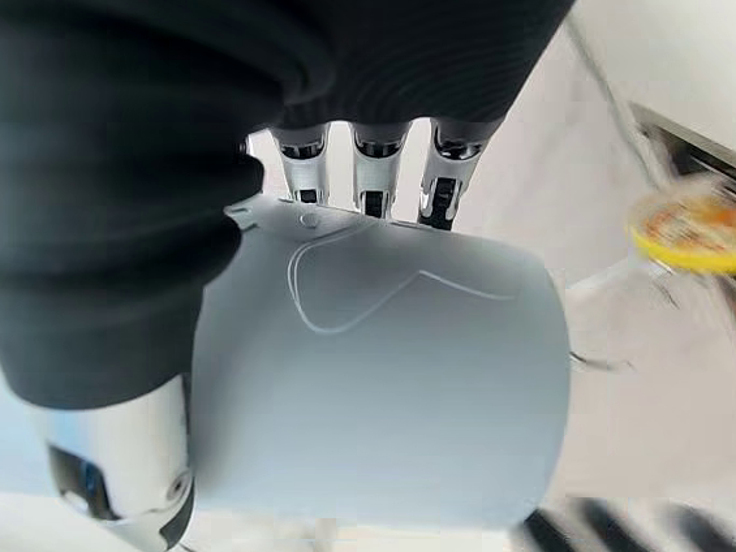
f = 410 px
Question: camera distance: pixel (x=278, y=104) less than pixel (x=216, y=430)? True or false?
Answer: true

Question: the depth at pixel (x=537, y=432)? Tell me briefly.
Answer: 10.8 cm or so.

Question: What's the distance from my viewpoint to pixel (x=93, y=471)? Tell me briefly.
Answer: About 6.5 cm.

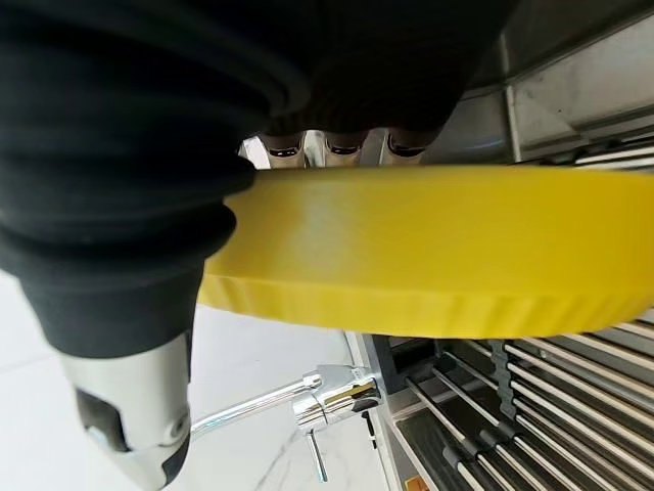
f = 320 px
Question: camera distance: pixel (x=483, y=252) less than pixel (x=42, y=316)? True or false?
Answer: false

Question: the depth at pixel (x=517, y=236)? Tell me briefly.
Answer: 8.2 cm or so.

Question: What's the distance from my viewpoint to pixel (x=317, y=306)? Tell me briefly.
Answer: About 10.2 cm.

